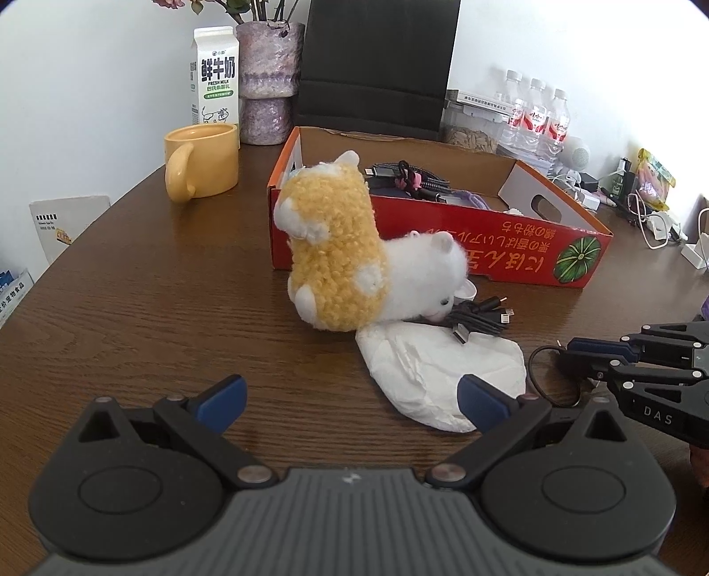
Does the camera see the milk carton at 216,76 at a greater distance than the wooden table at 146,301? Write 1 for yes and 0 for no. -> 1
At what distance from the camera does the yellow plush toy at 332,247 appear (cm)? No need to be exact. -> Roughly 18 cm.
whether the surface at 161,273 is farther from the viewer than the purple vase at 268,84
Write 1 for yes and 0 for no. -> 0
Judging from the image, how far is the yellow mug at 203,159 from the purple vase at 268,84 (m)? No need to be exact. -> Roughly 0.25 m.
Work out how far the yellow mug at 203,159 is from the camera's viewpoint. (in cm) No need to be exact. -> Roughly 33 cm.
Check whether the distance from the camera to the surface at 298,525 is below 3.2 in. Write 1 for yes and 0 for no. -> 1
